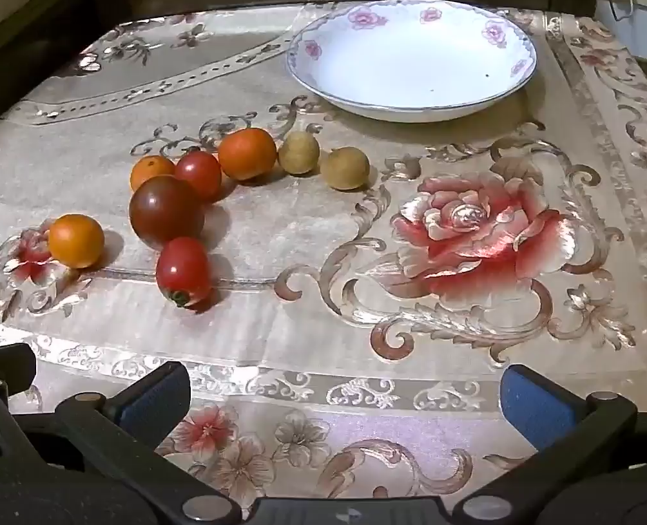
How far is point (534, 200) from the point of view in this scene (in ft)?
0.798

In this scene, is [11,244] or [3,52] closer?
[11,244]

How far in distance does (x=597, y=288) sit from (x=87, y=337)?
252 mm

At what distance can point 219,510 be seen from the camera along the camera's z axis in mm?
57

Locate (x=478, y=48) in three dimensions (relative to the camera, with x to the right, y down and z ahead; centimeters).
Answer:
(11.9, -16.7, 33.1)

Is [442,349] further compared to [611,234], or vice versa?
[611,234]

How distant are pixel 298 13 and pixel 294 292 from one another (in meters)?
0.312

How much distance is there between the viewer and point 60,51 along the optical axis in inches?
16.78

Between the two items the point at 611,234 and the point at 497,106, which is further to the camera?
the point at 497,106

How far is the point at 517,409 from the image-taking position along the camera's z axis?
114 millimetres

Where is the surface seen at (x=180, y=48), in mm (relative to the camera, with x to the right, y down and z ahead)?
(-138, -202, 408)

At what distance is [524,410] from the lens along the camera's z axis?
11.0 cm

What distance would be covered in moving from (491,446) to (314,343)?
87 mm

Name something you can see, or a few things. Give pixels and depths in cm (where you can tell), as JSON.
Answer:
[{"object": "orange fruit", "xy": [247, 154], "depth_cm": 26.1}, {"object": "small red tomato", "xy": [199, 175], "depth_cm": 26.2}, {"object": "flowered tablecloth", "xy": [478, 326], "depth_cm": 20.0}, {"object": "white plate", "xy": [504, 85]}, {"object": "large dark brownish-red tomato", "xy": [167, 210], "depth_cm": 22.8}, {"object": "oval red tomato", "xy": [183, 272], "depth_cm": 21.4}]

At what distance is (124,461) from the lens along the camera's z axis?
0.067 metres

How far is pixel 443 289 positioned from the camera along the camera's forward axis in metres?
0.216

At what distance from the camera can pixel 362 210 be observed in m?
0.255

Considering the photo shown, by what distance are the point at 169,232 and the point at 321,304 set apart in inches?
3.33
